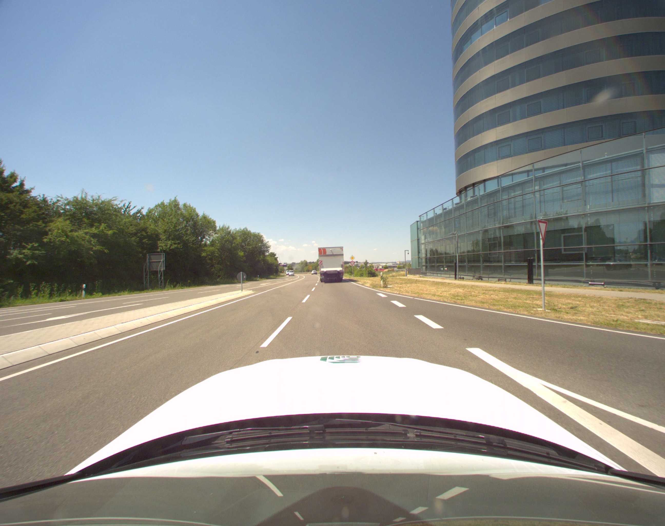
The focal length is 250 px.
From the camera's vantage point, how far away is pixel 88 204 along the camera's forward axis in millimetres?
24215

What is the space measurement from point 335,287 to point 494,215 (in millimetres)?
16180

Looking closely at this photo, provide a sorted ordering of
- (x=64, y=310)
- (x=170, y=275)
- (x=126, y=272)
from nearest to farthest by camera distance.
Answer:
1. (x=64, y=310)
2. (x=126, y=272)
3. (x=170, y=275)

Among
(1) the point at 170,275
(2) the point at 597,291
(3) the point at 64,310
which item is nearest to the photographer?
(3) the point at 64,310

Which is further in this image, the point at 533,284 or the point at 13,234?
the point at 13,234

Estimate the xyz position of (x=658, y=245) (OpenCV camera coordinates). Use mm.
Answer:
(18763, -902, 14507)

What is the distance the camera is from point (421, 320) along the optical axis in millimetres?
6635

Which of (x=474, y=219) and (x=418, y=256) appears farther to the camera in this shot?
(x=418, y=256)

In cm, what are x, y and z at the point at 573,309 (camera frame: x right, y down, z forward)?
(748, 151, 790)

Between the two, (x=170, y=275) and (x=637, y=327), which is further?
(x=170, y=275)

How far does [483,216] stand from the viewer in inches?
931

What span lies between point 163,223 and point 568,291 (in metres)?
40.5

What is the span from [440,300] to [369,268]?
60679 millimetres

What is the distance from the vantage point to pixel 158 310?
27.4 feet

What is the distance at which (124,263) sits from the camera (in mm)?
27610

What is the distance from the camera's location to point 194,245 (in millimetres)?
37511

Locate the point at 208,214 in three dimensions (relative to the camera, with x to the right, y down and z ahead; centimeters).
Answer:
(-2075, -748, 4026)

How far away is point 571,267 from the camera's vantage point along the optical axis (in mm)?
17648

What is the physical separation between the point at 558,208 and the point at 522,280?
595cm

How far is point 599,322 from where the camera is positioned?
6.28m

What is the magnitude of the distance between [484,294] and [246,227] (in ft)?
182

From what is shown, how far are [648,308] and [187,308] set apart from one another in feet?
50.6

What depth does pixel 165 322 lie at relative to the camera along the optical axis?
7187mm
